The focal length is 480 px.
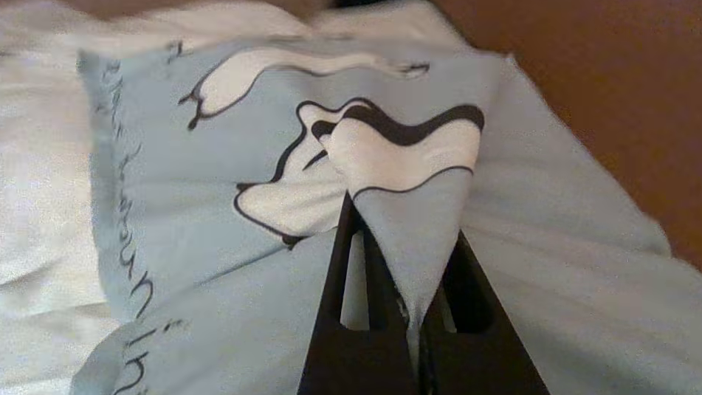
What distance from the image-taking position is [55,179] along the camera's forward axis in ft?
2.807

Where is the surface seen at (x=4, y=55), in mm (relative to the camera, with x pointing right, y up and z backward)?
(-956, 393, -1339)

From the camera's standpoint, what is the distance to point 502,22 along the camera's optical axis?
3.357 ft

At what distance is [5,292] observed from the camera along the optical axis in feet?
2.806

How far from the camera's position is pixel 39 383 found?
0.717m

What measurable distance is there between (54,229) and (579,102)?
0.930 metres

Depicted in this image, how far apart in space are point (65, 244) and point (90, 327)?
0.159 metres

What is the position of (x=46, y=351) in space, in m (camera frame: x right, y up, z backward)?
(-0.486, -0.244, -0.761)

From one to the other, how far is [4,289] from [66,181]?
0.727 ft

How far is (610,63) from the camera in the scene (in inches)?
28.41

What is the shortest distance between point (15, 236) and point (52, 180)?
11.6cm

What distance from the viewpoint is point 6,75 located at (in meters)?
1.260

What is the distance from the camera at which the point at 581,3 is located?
2.541 ft

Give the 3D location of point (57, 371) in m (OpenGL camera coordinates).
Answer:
(-0.448, -0.266, -0.729)

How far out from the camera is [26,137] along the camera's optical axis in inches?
35.84

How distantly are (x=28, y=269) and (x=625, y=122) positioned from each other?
3.336 ft

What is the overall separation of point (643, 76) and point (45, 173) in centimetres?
97.8

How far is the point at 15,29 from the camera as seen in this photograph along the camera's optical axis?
1.389 meters
